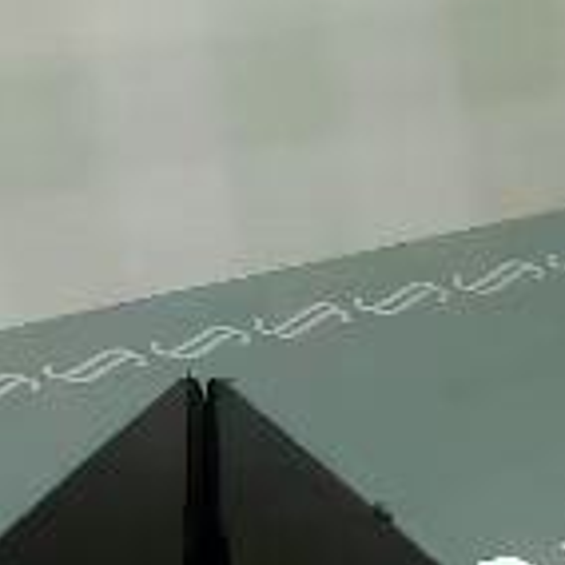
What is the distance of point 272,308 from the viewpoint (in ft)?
1.06

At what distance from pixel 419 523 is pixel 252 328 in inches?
3.80

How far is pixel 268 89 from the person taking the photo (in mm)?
311

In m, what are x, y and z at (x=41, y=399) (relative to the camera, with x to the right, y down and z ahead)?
(-0.079, 0.039, 0.311)

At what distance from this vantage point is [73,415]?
12.38 inches

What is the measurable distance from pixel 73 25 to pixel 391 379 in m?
0.16

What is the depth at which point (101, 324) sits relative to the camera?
0.31 meters

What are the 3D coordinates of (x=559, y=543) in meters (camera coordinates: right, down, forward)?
(0.102, 0.097, 0.364)

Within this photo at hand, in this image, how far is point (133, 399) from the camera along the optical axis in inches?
12.53

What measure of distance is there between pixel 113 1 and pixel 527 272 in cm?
17.0

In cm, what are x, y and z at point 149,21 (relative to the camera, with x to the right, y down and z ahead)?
(-4.2, -8.2, 29.8)

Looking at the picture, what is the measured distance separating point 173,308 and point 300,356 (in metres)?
0.05

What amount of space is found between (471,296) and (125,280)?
4.77 inches

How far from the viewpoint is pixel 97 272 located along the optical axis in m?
0.31

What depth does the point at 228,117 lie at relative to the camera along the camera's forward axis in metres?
0.31

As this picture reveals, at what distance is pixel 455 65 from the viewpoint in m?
0.33

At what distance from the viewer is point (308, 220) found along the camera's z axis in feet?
1.06

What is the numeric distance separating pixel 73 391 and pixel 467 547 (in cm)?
15.5
